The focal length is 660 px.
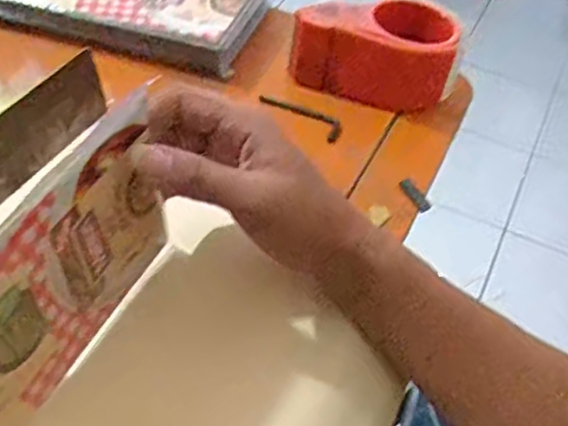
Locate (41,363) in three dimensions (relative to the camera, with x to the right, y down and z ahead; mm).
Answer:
(-127, 79, 347)

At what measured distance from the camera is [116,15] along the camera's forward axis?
580mm

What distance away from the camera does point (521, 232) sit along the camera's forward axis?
160.4cm

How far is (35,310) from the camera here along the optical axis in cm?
32.8

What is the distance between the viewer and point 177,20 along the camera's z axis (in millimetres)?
578

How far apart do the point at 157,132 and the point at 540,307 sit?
58.60 inches

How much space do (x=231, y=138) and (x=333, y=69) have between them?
0.709ft

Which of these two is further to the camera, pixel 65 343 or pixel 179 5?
pixel 179 5

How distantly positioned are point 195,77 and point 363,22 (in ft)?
0.498

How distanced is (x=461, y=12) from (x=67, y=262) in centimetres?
270.1

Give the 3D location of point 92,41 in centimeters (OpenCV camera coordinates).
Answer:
(-16.8, -15.1, 58.5)

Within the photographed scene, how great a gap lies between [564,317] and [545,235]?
0.707 ft

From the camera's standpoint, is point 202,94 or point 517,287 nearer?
point 202,94

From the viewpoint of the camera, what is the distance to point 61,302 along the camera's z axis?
0.345 m

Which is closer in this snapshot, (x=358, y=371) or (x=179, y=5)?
(x=358, y=371)

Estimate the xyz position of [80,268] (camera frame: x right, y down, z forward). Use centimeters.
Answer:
(-10.8, 3.0, 35.2)

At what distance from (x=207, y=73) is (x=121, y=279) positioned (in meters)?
0.225

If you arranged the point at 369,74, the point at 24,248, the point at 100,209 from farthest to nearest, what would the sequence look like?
the point at 369,74
the point at 100,209
the point at 24,248

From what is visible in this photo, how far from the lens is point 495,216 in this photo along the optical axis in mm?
1617

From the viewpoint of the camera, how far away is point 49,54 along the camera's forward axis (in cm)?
54.3

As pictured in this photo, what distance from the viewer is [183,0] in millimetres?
601

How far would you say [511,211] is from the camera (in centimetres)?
160.0

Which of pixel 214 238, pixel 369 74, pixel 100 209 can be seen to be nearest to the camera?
pixel 100 209
